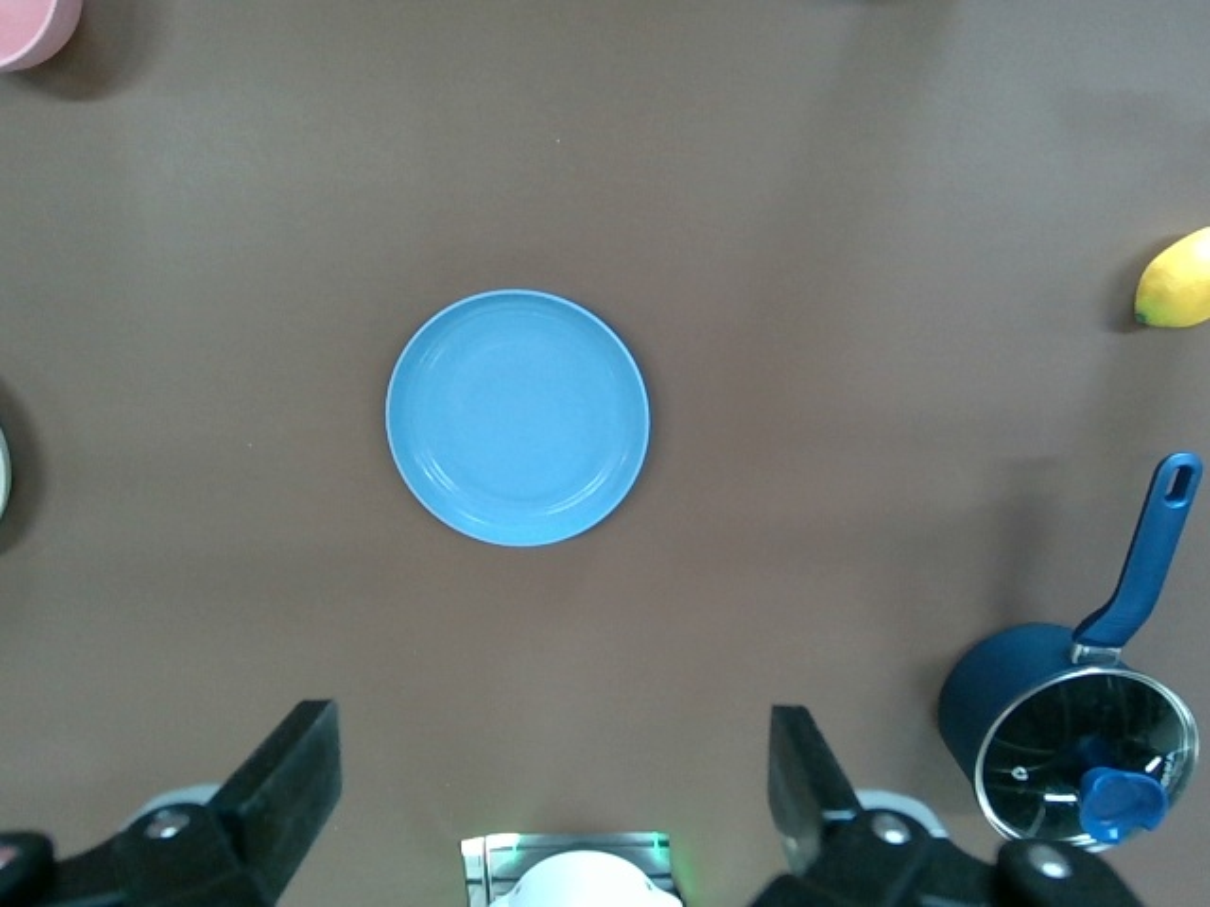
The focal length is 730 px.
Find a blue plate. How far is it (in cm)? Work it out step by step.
Location: (518, 416)
Edges: (386, 417), (649, 417)
Size in pixels = 649 − 386 = 263 px
Real size ≈ 20.0 cm
Depth = focal length × real size ÷ size in pixels = 730 × 20.0 ÷ 263 = 55.5 cm
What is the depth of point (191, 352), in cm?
56.1
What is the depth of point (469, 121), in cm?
51.9
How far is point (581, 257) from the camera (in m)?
0.544
